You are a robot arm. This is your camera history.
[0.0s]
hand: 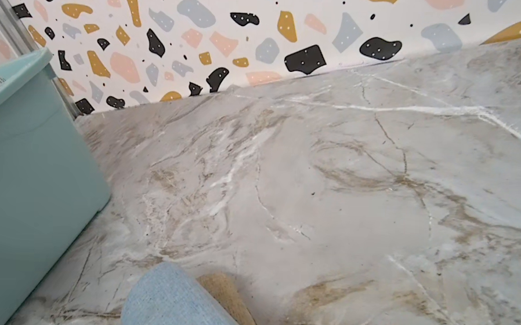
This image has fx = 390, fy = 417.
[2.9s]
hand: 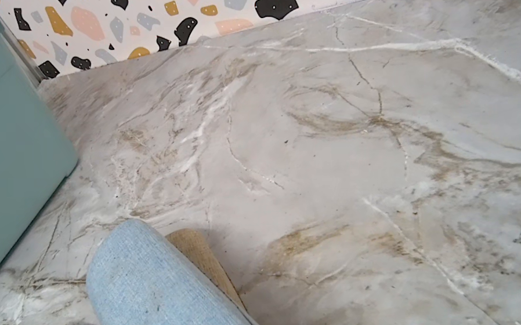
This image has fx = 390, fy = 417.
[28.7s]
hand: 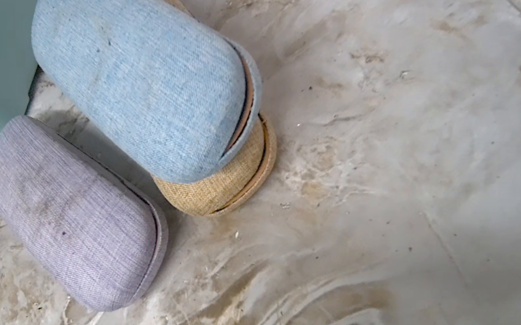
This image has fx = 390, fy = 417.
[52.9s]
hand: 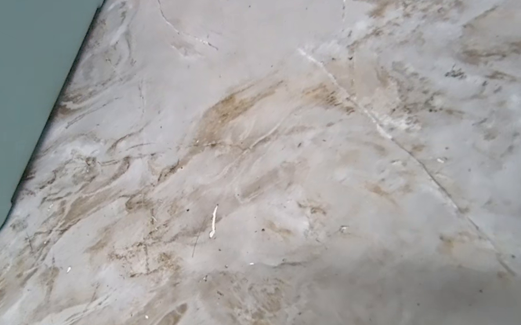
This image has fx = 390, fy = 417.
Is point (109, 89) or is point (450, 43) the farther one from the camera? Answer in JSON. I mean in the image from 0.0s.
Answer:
{"result": "point (109, 89)"}
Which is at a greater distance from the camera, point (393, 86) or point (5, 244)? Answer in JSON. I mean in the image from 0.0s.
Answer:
{"result": "point (393, 86)"}
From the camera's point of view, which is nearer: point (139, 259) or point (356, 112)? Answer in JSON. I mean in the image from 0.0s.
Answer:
{"result": "point (139, 259)"}
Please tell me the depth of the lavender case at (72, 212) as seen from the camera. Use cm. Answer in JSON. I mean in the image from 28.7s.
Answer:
{"result_cm": 19.2}
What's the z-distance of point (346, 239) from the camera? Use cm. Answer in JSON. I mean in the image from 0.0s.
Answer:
{"result_cm": 31.3}
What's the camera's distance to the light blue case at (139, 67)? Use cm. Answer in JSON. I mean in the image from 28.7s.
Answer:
{"result_cm": 16.5}
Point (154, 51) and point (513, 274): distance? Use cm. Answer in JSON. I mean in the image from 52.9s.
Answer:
{"result_cm": 27.2}
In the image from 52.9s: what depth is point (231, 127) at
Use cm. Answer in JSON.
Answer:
{"result_cm": 25.5}
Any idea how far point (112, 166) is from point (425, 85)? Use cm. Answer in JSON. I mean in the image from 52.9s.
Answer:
{"result_cm": 20.3}
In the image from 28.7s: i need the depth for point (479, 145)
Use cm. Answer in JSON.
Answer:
{"result_cm": 17.1}
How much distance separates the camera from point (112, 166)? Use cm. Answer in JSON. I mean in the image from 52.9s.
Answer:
{"result_cm": 27.6}
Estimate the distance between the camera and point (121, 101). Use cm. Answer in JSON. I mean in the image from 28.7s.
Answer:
{"result_cm": 16.9}
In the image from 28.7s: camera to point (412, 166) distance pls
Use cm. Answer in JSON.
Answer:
{"result_cm": 17.7}
